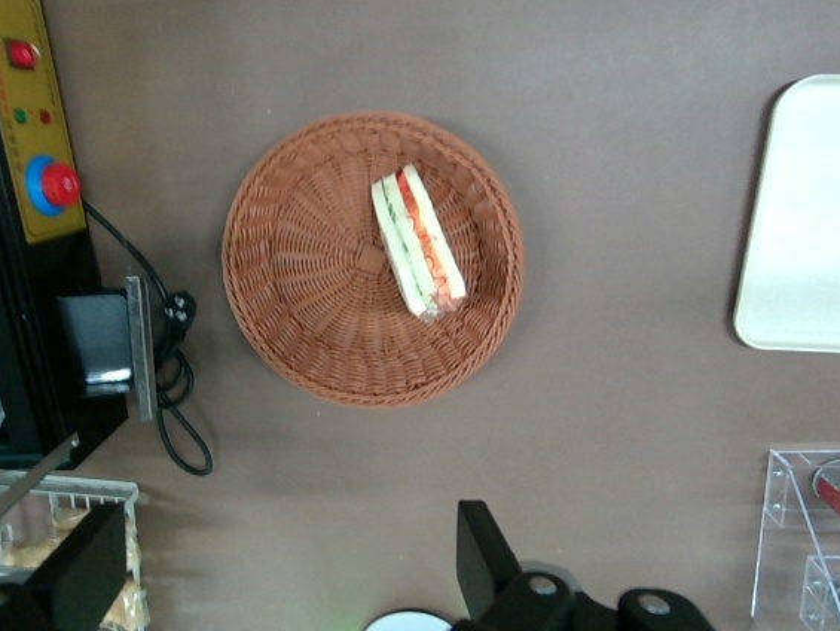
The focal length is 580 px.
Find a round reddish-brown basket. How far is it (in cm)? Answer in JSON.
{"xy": [295, 304], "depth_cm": 61.0}
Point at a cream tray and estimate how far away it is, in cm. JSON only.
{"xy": [791, 215], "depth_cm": 55.1}
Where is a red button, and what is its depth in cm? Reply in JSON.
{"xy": [49, 185], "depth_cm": 53.9}
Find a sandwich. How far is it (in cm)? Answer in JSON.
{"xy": [417, 241], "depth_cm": 50.9}
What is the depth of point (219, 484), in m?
0.696
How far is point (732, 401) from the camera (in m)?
0.606
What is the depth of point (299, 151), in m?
0.552
